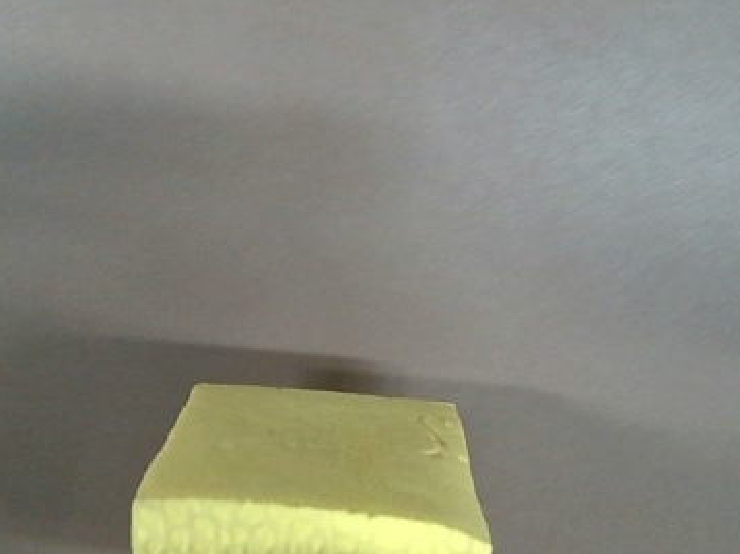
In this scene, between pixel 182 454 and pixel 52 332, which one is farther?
pixel 52 332

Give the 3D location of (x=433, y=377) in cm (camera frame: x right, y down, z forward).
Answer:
(1.8, 2.8, 22.3)

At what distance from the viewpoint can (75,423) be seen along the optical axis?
223 mm

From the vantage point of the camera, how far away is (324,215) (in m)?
0.215

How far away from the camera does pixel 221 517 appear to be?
11.8 centimetres

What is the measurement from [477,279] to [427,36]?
0.217ft

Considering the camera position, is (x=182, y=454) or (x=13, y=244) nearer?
(x=182, y=454)

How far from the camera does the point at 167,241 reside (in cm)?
21.5

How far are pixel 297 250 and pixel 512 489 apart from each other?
0.092m

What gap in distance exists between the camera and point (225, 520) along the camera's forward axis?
118 millimetres

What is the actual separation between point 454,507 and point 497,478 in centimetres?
10.7

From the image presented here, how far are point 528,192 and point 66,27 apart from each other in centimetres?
12.9

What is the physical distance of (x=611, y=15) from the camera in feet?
0.685

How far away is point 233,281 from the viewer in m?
0.217

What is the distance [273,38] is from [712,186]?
125 millimetres

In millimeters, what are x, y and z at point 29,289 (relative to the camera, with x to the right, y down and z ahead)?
(-93, 3, 217)

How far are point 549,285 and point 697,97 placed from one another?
64 millimetres

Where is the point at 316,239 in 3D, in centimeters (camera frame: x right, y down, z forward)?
(-1.5, -1.0, 21.6)

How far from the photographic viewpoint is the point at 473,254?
218 millimetres

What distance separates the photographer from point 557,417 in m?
0.226
